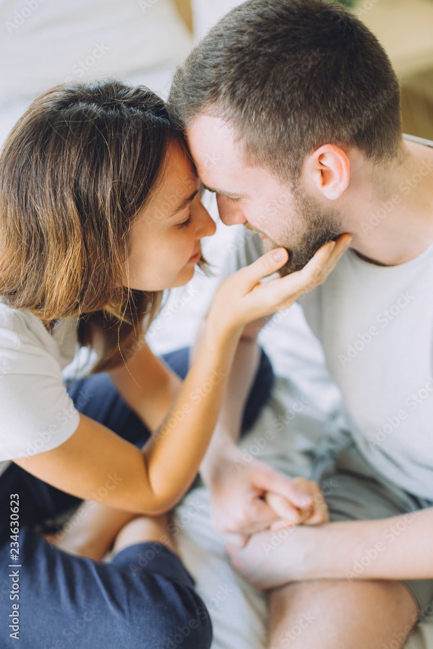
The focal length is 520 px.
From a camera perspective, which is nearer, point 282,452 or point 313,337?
point 282,452

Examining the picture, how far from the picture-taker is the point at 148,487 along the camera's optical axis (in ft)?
3.18

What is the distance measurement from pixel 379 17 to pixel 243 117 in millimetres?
1515

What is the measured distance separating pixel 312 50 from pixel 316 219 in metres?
0.25

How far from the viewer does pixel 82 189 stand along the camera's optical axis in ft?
2.63

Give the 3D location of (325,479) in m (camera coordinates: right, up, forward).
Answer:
(0.23, -0.33, 1.13)

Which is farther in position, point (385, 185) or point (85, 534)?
point (85, 534)

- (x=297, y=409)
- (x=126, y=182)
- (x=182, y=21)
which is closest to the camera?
(x=126, y=182)

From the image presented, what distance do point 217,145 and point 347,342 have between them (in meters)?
0.47

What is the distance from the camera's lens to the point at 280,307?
91 cm

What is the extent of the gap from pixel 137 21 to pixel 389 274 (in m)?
1.51

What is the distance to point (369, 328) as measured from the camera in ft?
3.25

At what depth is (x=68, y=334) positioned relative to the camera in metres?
1.07

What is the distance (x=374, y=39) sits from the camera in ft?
2.61

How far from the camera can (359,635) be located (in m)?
0.84

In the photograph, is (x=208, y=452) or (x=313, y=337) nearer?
(x=208, y=452)

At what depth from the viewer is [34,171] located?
0.80 m

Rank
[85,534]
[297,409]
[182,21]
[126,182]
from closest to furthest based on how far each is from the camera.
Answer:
[126,182]
[85,534]
[297,409]
[182,21]

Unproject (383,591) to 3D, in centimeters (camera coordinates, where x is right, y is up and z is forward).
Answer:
(29, -46, 90)

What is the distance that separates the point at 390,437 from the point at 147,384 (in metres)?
0.53

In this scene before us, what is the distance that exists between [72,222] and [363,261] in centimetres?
52

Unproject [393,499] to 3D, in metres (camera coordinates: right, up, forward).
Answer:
(0.37, -0.36, 1.08)

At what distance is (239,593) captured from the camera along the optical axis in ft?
3.07
